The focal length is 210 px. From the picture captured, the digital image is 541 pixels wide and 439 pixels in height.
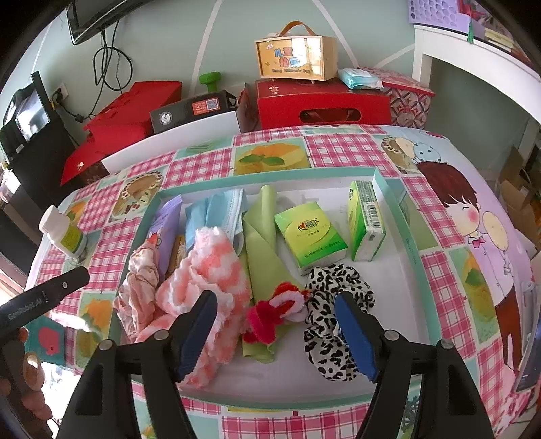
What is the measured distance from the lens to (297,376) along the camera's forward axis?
5.35 inches

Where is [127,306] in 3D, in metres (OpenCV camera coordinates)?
(-0.132, 0.061, 0.145)

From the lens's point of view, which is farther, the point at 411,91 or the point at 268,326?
the point at 411,91

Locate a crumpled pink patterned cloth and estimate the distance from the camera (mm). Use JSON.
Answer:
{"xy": [140, 287], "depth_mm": 144}

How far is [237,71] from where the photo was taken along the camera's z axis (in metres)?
0.506

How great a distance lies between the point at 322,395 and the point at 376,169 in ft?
0.786

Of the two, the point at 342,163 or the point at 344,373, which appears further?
the point at 342,163

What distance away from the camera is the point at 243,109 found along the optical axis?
423mm

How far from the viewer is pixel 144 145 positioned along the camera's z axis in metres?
0.389

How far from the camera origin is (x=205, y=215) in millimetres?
206

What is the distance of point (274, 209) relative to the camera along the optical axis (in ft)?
0.714

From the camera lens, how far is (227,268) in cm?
13.7

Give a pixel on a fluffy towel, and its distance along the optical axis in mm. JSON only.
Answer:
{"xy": [206, 270], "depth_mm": 136}

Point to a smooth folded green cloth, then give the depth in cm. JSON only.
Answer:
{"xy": [260, 243], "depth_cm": 19.0}

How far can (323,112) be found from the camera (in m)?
0.404

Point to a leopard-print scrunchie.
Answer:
(335, 297)

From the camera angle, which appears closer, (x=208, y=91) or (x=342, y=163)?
(x=342, y=163)

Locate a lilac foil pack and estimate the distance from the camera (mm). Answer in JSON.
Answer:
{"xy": [166, 223], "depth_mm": 197}

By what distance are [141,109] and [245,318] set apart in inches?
21.96

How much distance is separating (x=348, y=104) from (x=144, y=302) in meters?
0.522

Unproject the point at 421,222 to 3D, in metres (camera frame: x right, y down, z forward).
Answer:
(0.176, -0.019, 0.203)

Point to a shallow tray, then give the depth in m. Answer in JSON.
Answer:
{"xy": [386, 191], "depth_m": 0.203}

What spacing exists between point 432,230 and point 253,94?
64.8 centimetres
